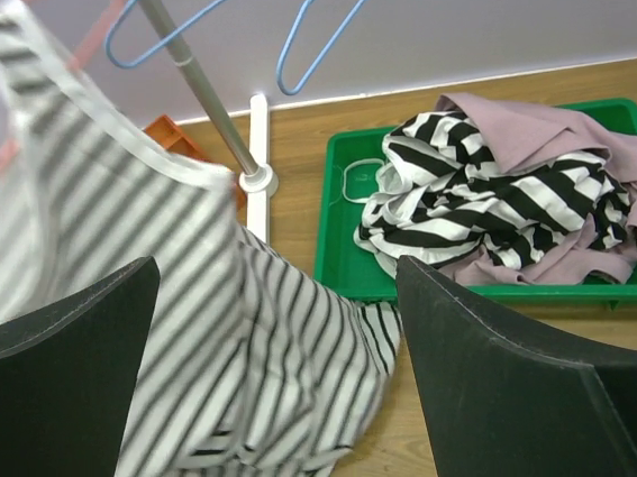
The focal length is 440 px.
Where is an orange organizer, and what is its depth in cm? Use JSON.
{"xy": [163, 129], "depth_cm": 82.6}
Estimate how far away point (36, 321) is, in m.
0.092
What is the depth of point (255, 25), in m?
0.669
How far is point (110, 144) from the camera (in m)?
0.279
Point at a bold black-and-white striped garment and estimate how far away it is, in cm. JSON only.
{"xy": [445, 201], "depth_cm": 50.8}
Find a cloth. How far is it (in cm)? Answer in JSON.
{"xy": [503, 191], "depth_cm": 45.6}
